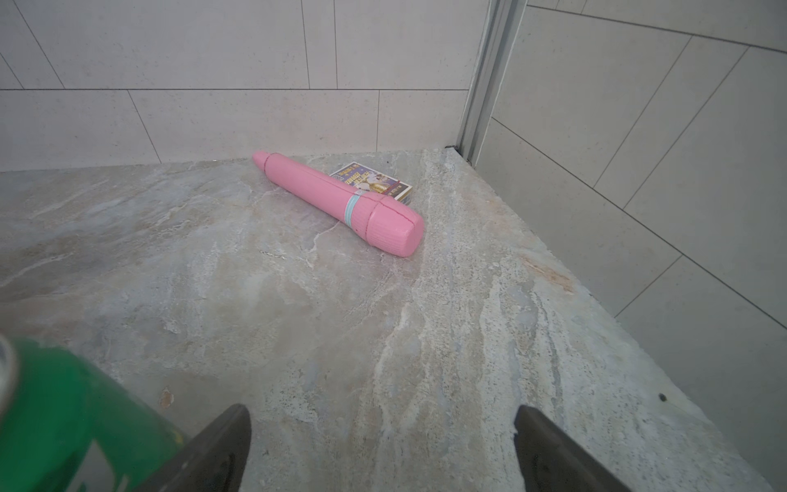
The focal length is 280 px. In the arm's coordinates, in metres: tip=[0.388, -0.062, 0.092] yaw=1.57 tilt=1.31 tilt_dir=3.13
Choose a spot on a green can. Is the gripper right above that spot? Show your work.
Green can: at (83, 438)
Going straight down, the gripper lands at: (376, 481)
Gap right in the image ~ -0.082 m
Gap up in the image ~ -0.011 m (measured parallel to the ground, though from here the point appears above the landing spot)
Image right, in the arm's axes = (cos(yaw), sin(yaw)) = (cos(1.57), sin(1.57)) = (0.001, 1.000)
Image up, in the arm's axes = (-sin(yaw), cos(yaw)) = (-1.000, 0.001)
Move = gap right * image right + gap up * image up = -0.082 * (0.001, 1.000) + (-0.011) * (-1.000, 0.001) = (0.011, -0.082) m
Goal = tip + move = (0.388, -0.062) + (0.011, -0.082) = (0.399, -0.144) m
Distance to move = sqrt(0.011**2 + (-0.082)**2) = 0.083 m
Lined up (within 0.02 m)? 0.083 >= 0.02, so no
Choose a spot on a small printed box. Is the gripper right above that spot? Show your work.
Small printed box: at (356, 175)
Going straight down, the gripper lands at: (376, 481)
Gap right in the image ~ -0.030 m
Gap up in the image ~ 0.273 m
Image right, in the arm's axes = (cos(yaw), sin(yaw)) = (cos(1.57), sin(1.57)) = (0.001, 1.000)
Image up, in the arm's axes = (-sin(yaw), cos(yaw)) = (-1.000, 0.001)
Move = gap right * image right + gap up * image up = -0.030 * (0.001, 1.000) + 0.273 * (-1.000, 0.001) = (-0.273, -0.030) m
Goal = tip + move = (0.388, -0.062) + (-0.273, -0.030) = (0.115, -0.092) m
Distance to move = sqrt((-0.273)**2 + (-0.030)**2) = 0.275 m
Lined up (within 0.02 m)? 0.275 >= 0.02, so no
